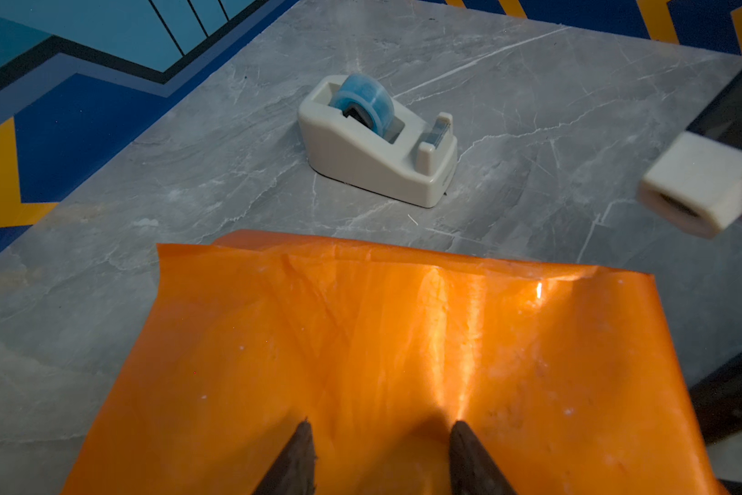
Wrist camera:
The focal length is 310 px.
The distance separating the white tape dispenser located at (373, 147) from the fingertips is 17.5 centimeters.
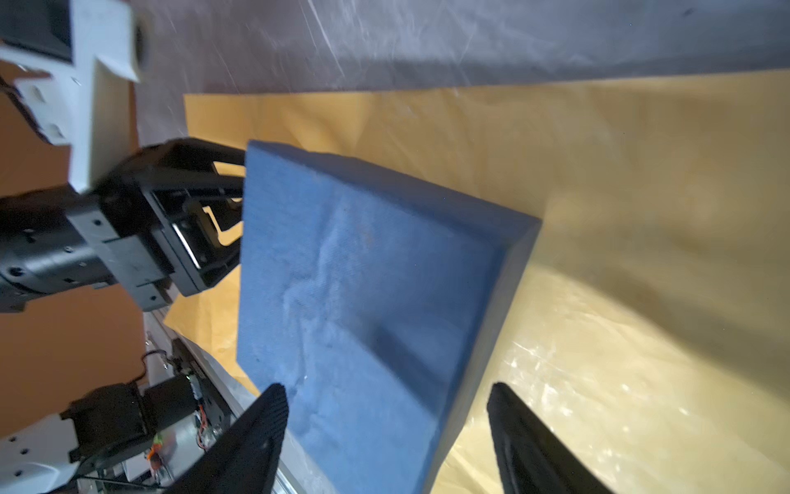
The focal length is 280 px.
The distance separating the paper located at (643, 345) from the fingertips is 10.9 centimeters.
